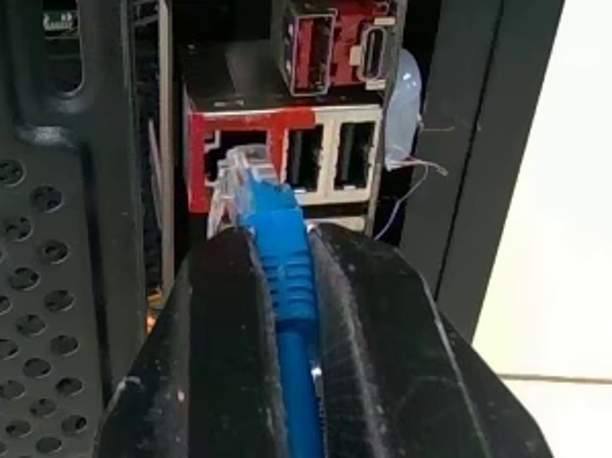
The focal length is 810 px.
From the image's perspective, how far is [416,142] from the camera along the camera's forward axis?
148 mm

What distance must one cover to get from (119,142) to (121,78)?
1.1 centimetres

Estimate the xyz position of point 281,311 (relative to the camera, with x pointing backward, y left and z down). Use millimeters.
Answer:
(-87, 3, 9)

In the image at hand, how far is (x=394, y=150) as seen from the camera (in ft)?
0.483

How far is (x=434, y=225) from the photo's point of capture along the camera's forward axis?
0.160 m

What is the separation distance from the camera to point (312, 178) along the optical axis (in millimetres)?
147

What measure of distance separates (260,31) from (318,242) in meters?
0.060

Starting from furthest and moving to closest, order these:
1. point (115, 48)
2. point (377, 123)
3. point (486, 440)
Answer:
1. point (377, 123)
2. point (115, 48)
3. point (486, 440)

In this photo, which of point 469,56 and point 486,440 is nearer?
point 486,440

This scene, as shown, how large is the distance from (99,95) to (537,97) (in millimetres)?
77

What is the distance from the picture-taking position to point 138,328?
0.505 feet

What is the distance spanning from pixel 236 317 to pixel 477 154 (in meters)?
0.090

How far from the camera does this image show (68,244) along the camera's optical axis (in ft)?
0.443

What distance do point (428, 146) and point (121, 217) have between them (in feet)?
0.185

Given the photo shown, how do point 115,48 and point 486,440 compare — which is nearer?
point 486,440

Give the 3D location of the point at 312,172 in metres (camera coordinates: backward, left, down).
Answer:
(-0.147, -0.001, -0.010)

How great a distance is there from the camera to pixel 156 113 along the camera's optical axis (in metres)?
0.137

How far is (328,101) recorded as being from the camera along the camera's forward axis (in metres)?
0.139

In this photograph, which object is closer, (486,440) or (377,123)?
(486,440)

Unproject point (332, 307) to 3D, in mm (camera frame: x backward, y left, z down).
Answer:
(-80, -2, 8)

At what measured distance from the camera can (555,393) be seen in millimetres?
269

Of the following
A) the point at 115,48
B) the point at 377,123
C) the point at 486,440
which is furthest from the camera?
the point at 377,123

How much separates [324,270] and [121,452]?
0.030m
